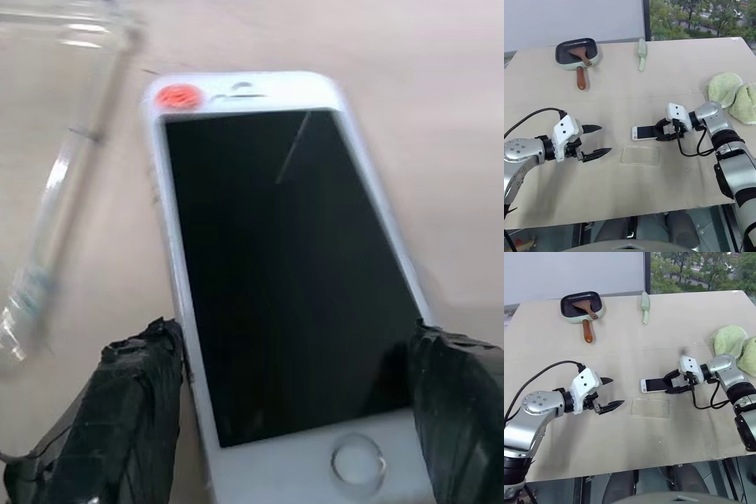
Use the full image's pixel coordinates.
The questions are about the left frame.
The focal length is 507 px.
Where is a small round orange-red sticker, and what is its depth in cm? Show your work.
Position in the image: (177, 96)
Edge pixels: (154, 98), (201, 95)
Apparent size = √((201 - 154)² + (98 - 95)²) = 47 px
Physical size ≈ 1.3 cm
Distance = focal length × physical size / apparent size = 507 × 1.3 / 47 = 14.0 cm
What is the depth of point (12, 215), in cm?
12.6
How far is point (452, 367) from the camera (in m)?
0.080
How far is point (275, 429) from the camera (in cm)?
9.5
